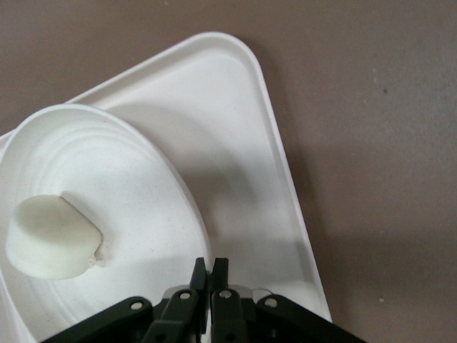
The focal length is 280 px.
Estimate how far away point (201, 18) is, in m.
0.171
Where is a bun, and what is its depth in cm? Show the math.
Pixel: (51, 239)
Opposite edges: (46, 279), (63, 198)
Size in the image = sqrt((63 - 46)**2 + (279 - 198)**2) = 83 px
Actual size ~ 5.1 cm
Depth = focal length * actual size / size in the image = 280 * 5.1 / 83 = 17.2 cm
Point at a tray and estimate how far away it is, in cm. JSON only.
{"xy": [235, 136], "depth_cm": 16.5}
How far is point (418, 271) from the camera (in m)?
0.141
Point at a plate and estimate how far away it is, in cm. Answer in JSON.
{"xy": [143, 207], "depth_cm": 17.5}
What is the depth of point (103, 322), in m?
0.099
